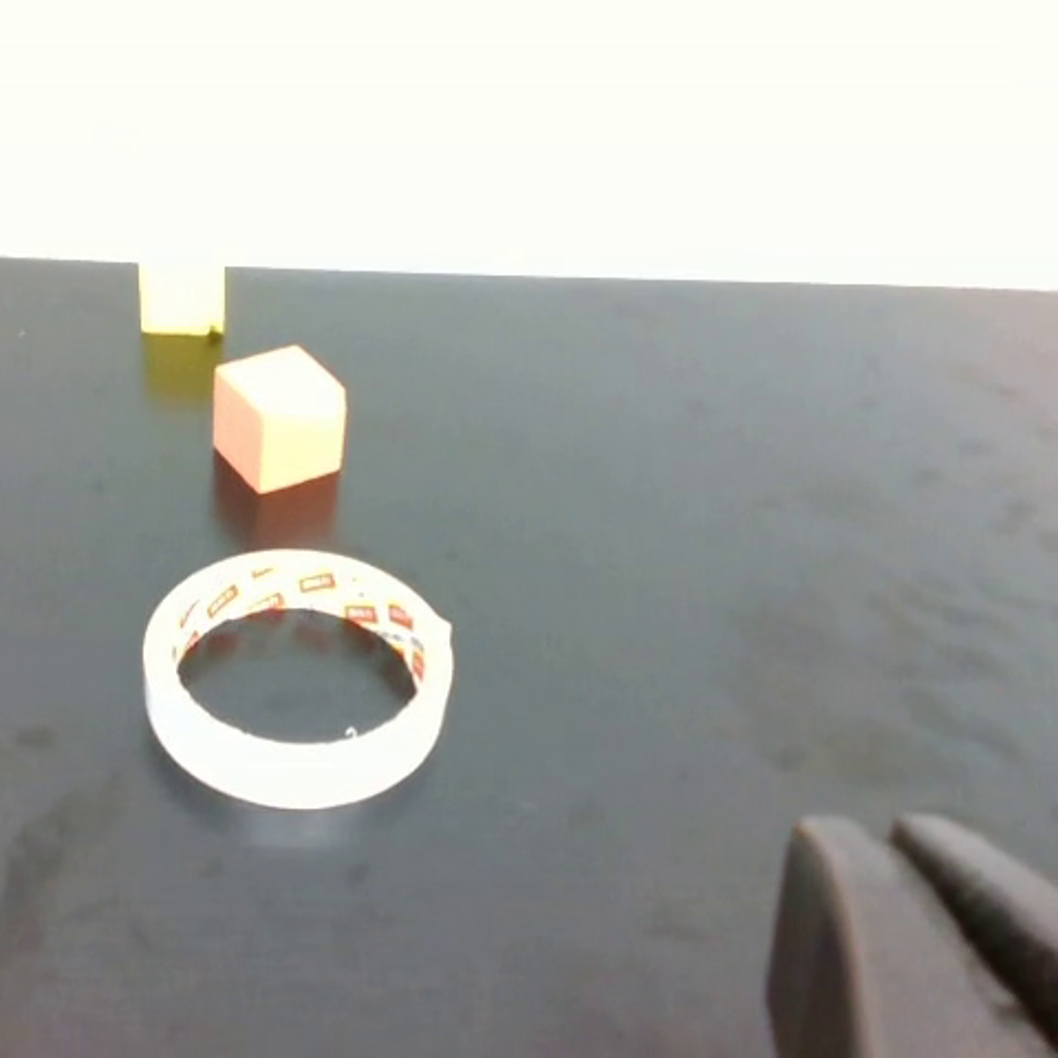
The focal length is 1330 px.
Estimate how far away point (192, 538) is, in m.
0.466
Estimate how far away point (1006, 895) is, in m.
0.099
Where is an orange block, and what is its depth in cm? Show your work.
Position in the image: (281, 408)
Edge pixels: (279, 349), (279, 488)
Span in the image = 488 - 349 = 139 px
Actual span ≈ 5.2 cm
Distance = focal length × actual span / span in the image = 1330 × 5.2 / 139 = 49.8 cm
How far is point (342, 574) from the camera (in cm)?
43.7
